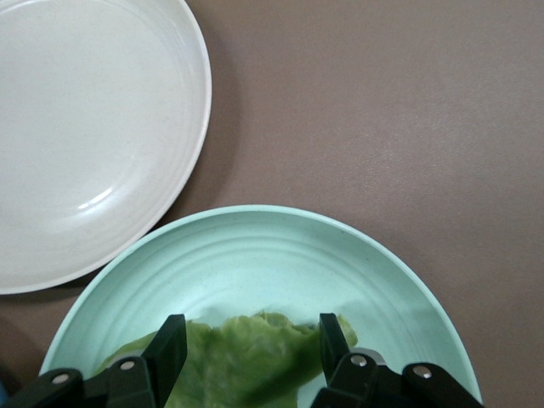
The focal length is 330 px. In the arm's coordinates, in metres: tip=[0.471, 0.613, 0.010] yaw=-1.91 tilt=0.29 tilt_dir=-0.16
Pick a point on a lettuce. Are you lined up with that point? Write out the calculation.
Lettuce: pixel (242, 361)
Where the gripper would land: (252, 325)
Gap right in the picture ~ -0.002 m
Gap up in the picture ~ -0.012 m
Picture right, in the arm's axes = (cos(yaw), sin(yaw)) = (cos(-1.91), sin(-1.91)) = (-0.333, -0.943)
Picture up, in the arm's axes = (-sin(yaw), cos(yaw)) = (0.943, -0.333)
Move = gap right * picture right + gap up * picture up = -0.002 * (-0.333, -0.943) + (-0.012) * (0.943, -0.333) = (-0.011, 0.006) m
Goal = tip + move = (0.471, 0.613) + (-0.011, 0.006) = (0.460, 0.619) m
Distance to move = sqrt((-0.011)**2 + 0.006**2) = 0.013 m
Lined up (within 0.02 m)? 0.013 < 0.02, so yes
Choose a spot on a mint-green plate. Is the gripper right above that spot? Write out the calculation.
Mint-green plate: pixel (256, 256)
Where the gripper would land: (252, 325)
Gap right in the picture ~ 0.003 m
Gap up in the picture ~ 0.034 m
Picture right, in the arm's axes = (cos(yaw), sin(yaw)) = (cos(-1.91), sin(-1.91)) = (-0.333, -0.943)
Picture up, in the arm's axes = (-sin(yaw), cos(yaw)) = (0.943, -0.333)
Move = gap right * picture right + gap up * picture up = 0.003 * (-0.333, -0.943) + 0.034 * (0.943, -0.333) = (0.031, -0.014) m
Goal = tip + move = (0.471, 0.613) + (0.031, -0.014) = (0.502, 0.599) m
Distance to move = sqrt(0.031**2 + (-0.014)**2) = 0.034 m
Lined up (within 0.02 m)? 0.034 >= 0.02, so no
